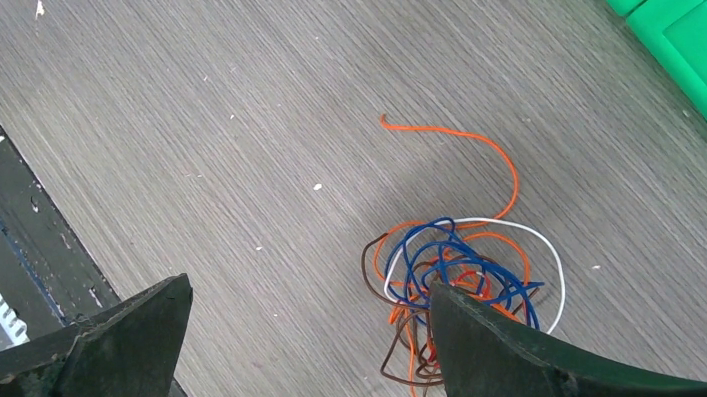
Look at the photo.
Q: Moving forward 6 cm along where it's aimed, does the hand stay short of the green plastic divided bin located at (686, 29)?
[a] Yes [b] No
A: [a] Yes
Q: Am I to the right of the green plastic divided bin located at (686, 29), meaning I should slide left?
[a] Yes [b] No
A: [b] No
